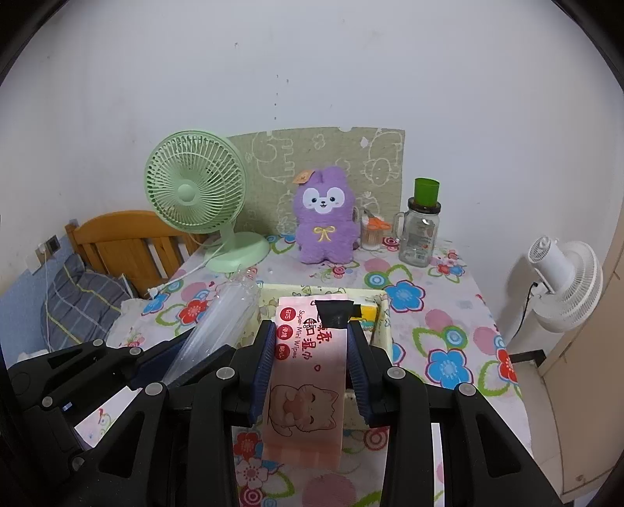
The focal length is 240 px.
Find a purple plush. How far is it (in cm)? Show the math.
Location: (328, 231)
Edges: (297, 218), (352, 214)
Size in the image = √((352 − 297)² + (218 − 214)²) = 55 px
Real size ≈ 11.9 cm
Distance = focal length × real size ÷ size in the image = 240 × 11.9 ÷ 55 = 51.9 cm
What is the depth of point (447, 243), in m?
0.57
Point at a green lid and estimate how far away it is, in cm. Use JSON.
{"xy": [425, 189], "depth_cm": 40.8}
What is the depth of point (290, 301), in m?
0.13
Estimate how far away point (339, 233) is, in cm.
49.8
